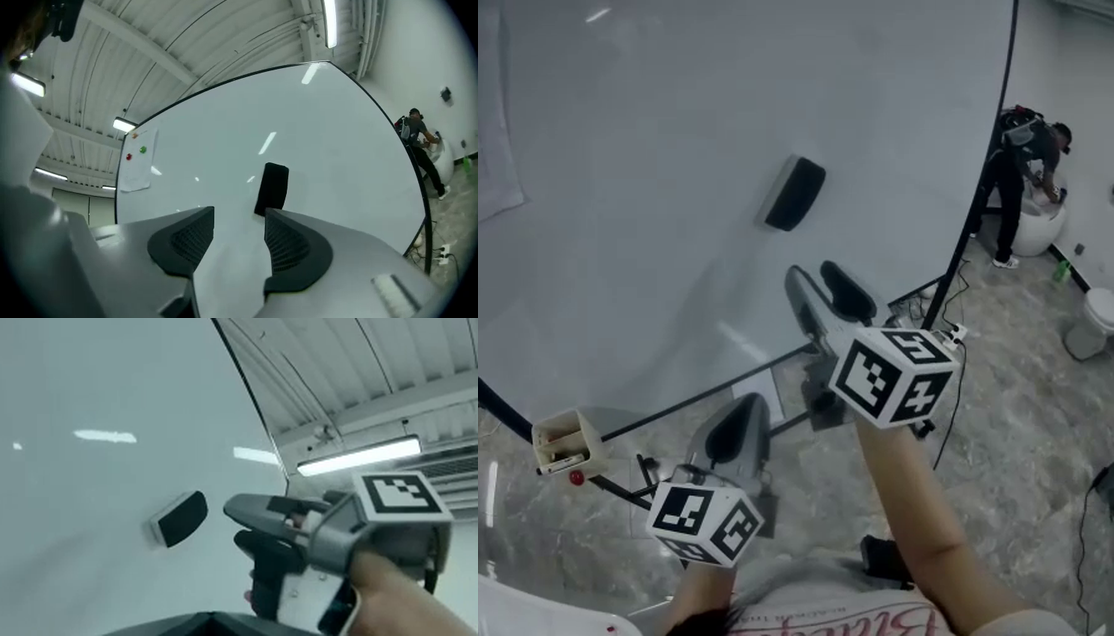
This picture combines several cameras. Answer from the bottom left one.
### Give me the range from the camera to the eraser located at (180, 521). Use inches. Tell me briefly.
It's roughly 13.6 in from the lens.

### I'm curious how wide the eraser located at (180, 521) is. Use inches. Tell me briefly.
Roughly 2.3 in.

